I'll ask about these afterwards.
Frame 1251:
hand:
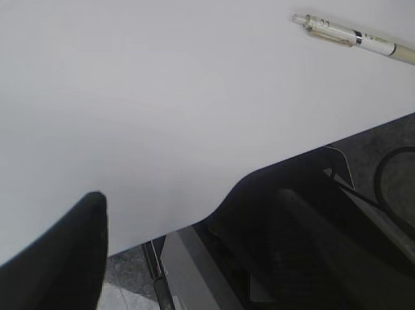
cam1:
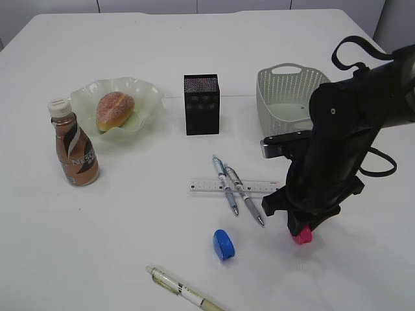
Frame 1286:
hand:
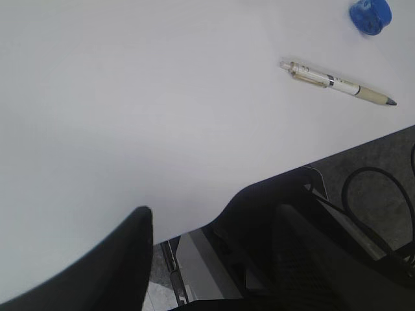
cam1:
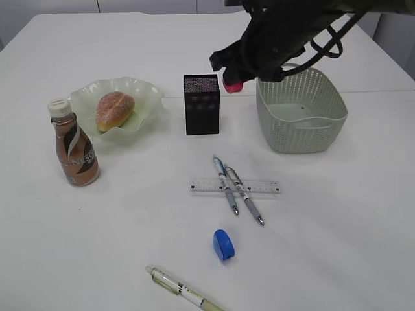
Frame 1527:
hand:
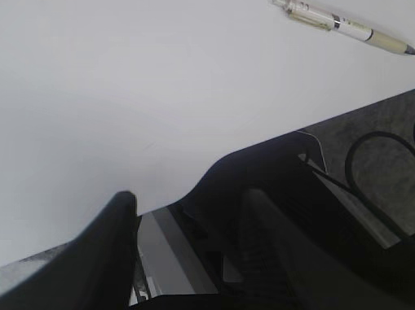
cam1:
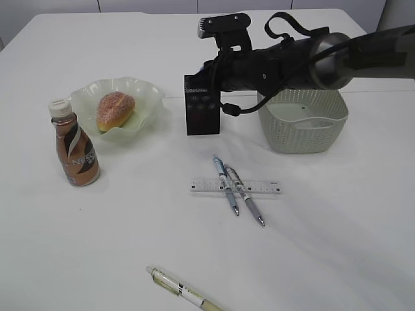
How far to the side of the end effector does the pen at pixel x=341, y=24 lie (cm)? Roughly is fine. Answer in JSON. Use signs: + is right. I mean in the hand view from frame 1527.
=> {"right_cm": 13}
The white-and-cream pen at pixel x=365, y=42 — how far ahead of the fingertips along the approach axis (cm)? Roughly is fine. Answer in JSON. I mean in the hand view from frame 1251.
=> {"value_cm": 25}
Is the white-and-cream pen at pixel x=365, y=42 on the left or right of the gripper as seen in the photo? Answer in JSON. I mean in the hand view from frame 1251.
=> {"value": "right"}
